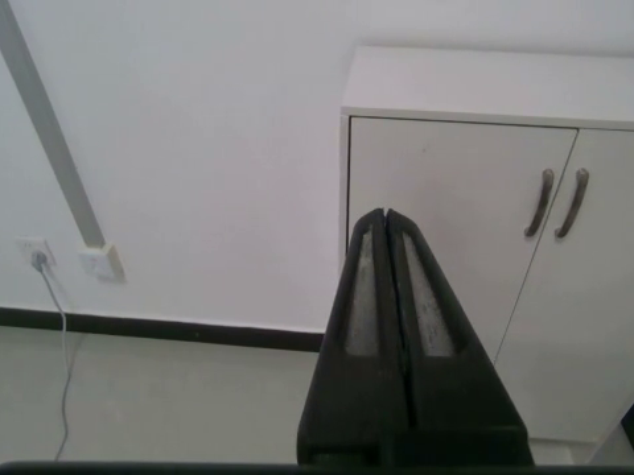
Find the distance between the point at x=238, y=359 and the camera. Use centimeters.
120.0 centimeters.

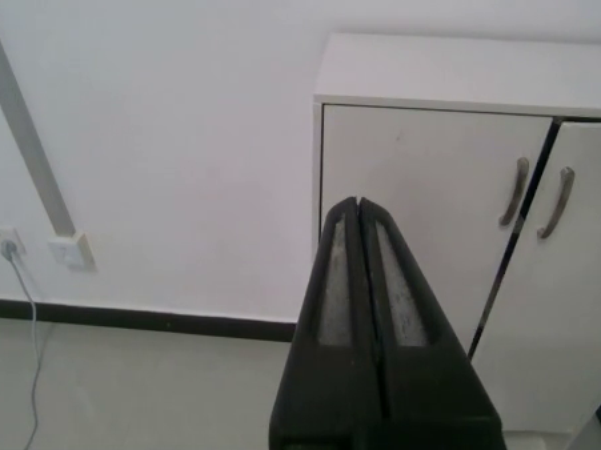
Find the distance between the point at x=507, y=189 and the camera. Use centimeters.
54.5 centimeters.

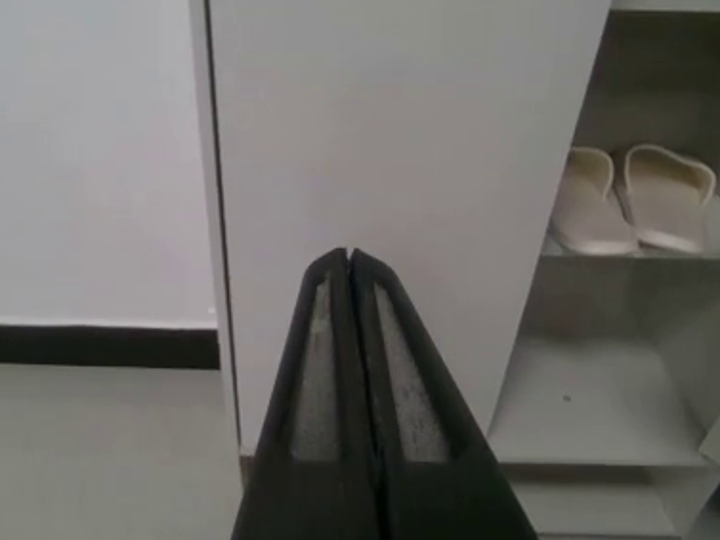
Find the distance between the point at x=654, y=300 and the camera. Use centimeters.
85.1 centimeters.

